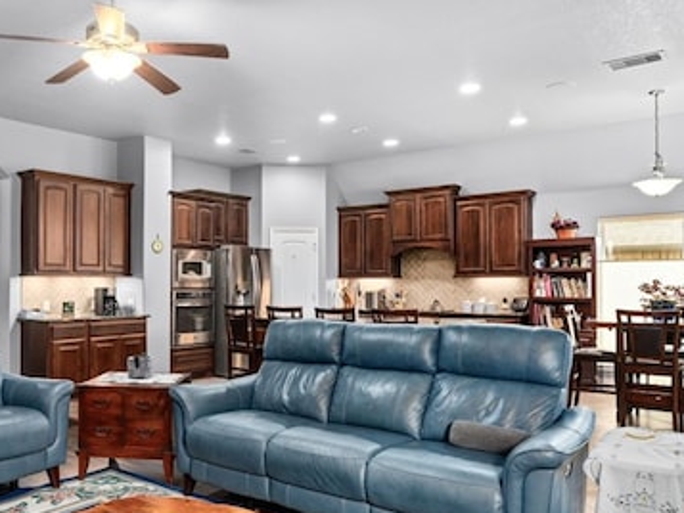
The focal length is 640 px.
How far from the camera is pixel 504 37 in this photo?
4779 millimetres

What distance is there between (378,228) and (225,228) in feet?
7.19

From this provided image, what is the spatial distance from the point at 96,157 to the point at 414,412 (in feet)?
18.2

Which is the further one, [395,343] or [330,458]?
[395,343]

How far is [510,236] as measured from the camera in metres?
8.43

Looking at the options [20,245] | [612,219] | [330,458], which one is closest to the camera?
[330,458]

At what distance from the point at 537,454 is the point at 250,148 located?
6.35 meters

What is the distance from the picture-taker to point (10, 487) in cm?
361

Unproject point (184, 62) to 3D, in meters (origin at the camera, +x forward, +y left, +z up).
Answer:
(5.01, 1.26, 1.54)

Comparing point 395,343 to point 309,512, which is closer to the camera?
point 309,512

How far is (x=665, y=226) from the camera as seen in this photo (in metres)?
8.01

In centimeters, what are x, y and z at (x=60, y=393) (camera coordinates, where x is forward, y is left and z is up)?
(370, 173, -84)

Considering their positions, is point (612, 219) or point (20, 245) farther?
point (612, 219)

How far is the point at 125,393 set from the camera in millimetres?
3827

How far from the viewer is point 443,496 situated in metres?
2.75

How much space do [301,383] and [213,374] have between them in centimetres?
492

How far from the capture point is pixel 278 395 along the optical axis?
3.97 meters

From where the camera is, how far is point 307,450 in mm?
3161

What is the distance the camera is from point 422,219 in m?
8.92

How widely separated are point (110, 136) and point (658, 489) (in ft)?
22.2

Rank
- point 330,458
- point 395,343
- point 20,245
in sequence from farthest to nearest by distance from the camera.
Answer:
1. point 20,245
2. point 395,343
3. point 330,458

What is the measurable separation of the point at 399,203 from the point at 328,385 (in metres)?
5.50

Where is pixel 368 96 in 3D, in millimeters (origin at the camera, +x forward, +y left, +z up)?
(6136, -227, 1493)
